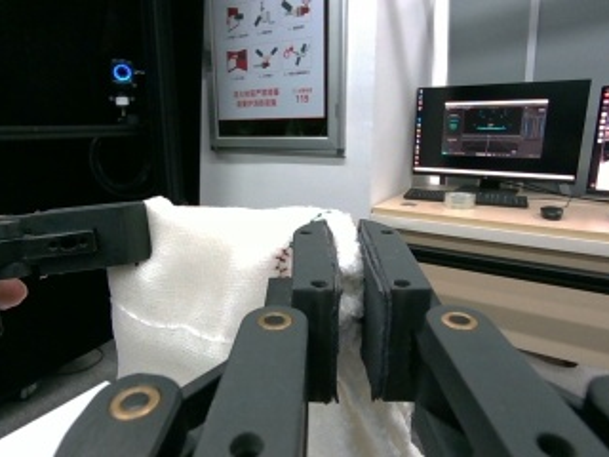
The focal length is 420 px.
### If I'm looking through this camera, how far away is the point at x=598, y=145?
roughly 4.5 feet

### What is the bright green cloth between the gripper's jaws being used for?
The cloth at the jaws is white, not bright green, and the photo doesn't show what it is for.

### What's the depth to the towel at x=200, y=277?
roughly 0.5 feet

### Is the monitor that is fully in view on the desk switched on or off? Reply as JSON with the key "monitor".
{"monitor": "on"}

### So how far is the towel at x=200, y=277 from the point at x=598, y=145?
roughly 5.3 feet

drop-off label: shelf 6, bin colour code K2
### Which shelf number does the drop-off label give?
Shelf 6

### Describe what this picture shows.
A dark gripper's jaws are closed around a white cloth, with another dark gripper holding it at the left, in a room with a desk, computer screens and a framed poster on the wall.

